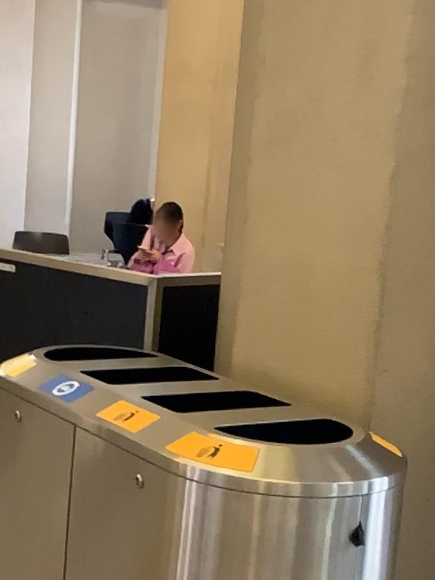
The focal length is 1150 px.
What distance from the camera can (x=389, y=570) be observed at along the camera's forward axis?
262cm

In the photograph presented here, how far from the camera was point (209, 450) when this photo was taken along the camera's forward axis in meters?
2.12

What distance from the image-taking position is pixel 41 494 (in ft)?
8.19

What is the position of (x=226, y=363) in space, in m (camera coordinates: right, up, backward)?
(0.02, -0.21, -3.22)

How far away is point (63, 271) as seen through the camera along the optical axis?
136 inches

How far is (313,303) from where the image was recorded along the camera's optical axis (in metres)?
2.70

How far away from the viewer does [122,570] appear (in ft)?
7.19

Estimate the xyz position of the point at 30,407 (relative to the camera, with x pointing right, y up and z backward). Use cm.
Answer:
(-41, -26, -252)

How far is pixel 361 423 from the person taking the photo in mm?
2546

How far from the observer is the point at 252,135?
2860 mm

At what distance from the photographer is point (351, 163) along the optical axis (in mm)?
2592

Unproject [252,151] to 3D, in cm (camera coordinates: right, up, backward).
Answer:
(9, 34, -286)
